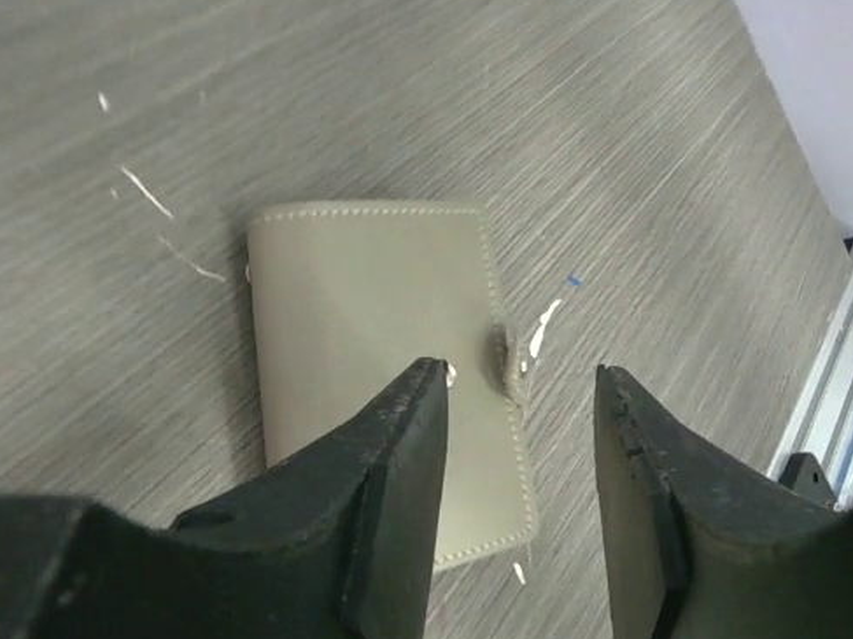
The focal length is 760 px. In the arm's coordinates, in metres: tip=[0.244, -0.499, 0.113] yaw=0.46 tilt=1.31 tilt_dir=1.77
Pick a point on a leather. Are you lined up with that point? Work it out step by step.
Leather: at (373, 272)
Where the gripper would land, going straight down: (285, 430)
Gap right in the image ~ 0.006 m
Gap up in the image ~ 0.041 m
Image right, in the arm's axes = (cos(yaw), sin(yaw)) = (cos(0.46), sin(0.46)) = (0.896, 0.444)
Image up, in the arm's axes = (-sin(yaw), cos(yaw)) = (-0.444, 0.896)
Move = gap right * image right + gap up * image up = 0.006 * (0.896, 0.444) + 0.041 * (-0.444, 0.896) = (-0.013, 0.039) m
New position = tip + move = (0.244, -0.499) + (-0.013, 0.039) = (0.231, -0.460) m
Length of the move = sqrt((-0.013)**2 + 0.039**2) = 0.041 m
Lined up (within 0.02 m)? 0.041 >= 0.02, so no
